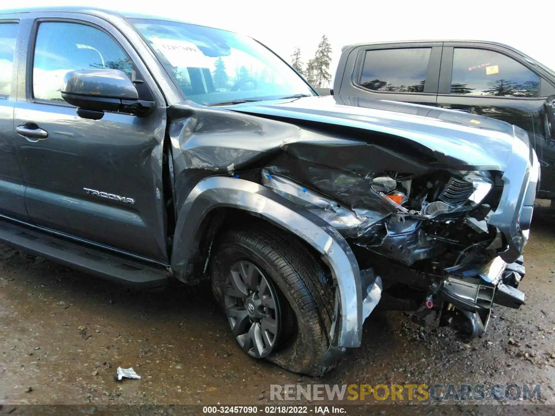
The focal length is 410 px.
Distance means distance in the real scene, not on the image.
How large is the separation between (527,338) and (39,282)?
11.6ft

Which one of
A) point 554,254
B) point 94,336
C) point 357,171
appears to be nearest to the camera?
point 357,171

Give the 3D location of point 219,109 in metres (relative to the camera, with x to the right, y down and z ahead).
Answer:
(-0.30, -0.51, 2.14)

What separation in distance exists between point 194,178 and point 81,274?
1.86 meters

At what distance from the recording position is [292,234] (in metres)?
2.03

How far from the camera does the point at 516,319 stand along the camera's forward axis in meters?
2.79

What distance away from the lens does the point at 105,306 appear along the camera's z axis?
2.91 metres

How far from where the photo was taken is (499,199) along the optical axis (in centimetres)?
170

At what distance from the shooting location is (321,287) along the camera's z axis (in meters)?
1.96

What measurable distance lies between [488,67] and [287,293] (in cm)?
386

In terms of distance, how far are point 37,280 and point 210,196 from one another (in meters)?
2.11

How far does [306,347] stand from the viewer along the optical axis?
6.75 feet

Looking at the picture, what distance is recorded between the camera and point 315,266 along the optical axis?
1.97 metres

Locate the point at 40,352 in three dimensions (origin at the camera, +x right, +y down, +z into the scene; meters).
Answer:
(-1.38, 0.84, 2.39)

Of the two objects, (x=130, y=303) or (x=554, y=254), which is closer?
(x=130, y=303)

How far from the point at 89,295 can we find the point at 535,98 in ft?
15.1

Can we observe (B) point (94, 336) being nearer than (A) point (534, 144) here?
Yes

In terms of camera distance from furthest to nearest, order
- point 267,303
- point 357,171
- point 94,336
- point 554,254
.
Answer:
1. point 554,254
2. point 94,336
3. point 267,303
4. point 357,171

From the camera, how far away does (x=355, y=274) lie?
1776mm

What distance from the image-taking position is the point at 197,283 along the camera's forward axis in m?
2.58

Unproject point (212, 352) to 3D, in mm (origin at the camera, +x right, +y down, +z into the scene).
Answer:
(-383, 856, 2428)

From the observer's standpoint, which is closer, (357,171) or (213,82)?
(357,171)

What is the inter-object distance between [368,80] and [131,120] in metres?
3.57
